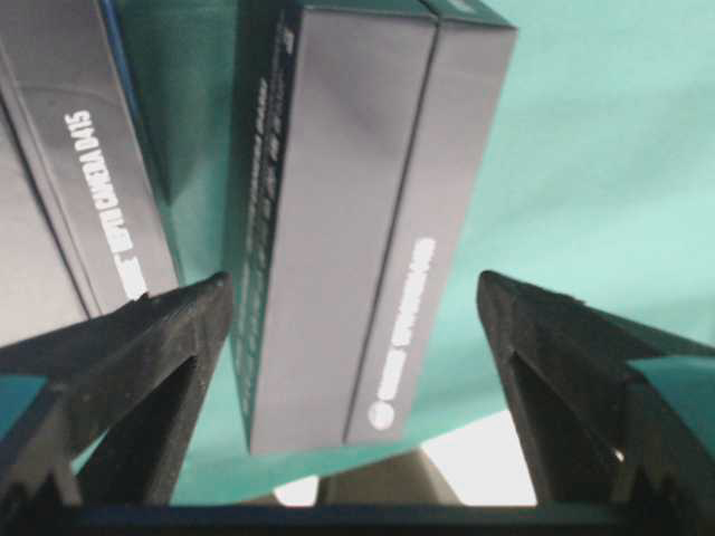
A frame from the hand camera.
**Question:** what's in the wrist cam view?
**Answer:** Dark grey boxes with white lettering lie on a teal surface, with two dark gripper fingers at the lower left and right.

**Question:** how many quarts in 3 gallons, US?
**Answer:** 3 US gallons is 12 quarts.

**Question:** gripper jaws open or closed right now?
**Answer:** The gripper jaws are open.

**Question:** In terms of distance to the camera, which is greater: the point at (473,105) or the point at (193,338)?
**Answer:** The point at (473,105).

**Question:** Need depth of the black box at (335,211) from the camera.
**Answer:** 7 inches.

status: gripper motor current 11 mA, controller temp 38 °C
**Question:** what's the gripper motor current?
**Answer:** The gripper motor current is 11 mA.

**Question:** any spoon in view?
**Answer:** No, there's no spoon in view.

